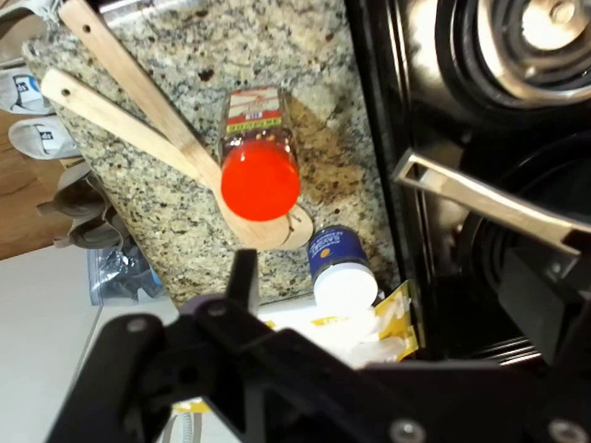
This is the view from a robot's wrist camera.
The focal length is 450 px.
d_depth(the spot at (x=104, y=112), the spot at (x=131, y=359)) (mm)	315
the spot at (x=82, y=338) camera depth (mm)	1060
the spot at (x=3, y=107) depth estimate (mm)	776
closer: the spot at (x=78, y=413) or the spot at (x=8, y=414)	spot at (x=78, y=413)
distance from camera to the spot at (x=480, y=55) (mm)	357
measured distance the spot at (x=82, y=338) to the spot at (x=8, y=414) (mm)	201
